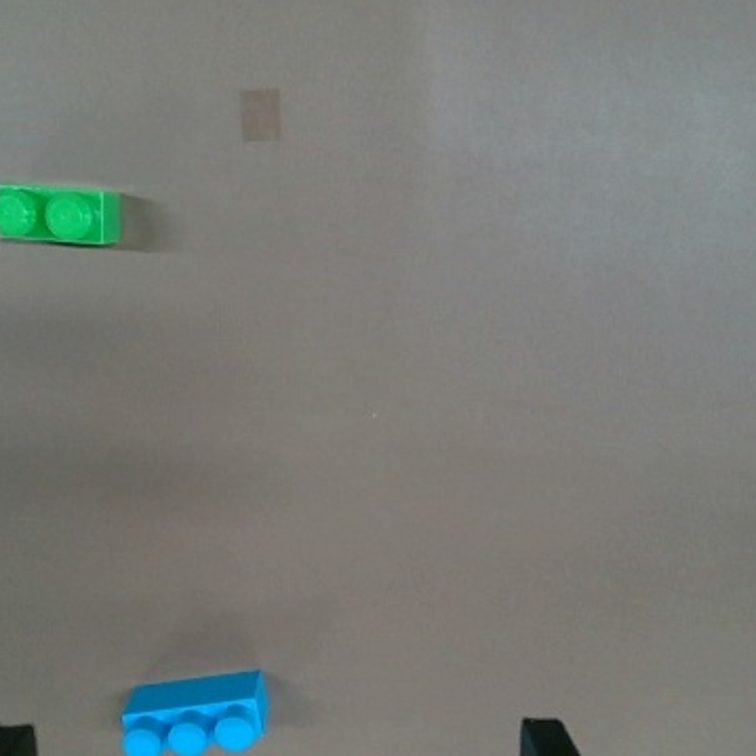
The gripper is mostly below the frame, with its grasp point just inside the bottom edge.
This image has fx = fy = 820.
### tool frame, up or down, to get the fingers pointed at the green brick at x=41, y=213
up

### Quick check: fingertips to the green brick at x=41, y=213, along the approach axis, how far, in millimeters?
331

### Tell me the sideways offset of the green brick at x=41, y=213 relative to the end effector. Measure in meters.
left 0.164

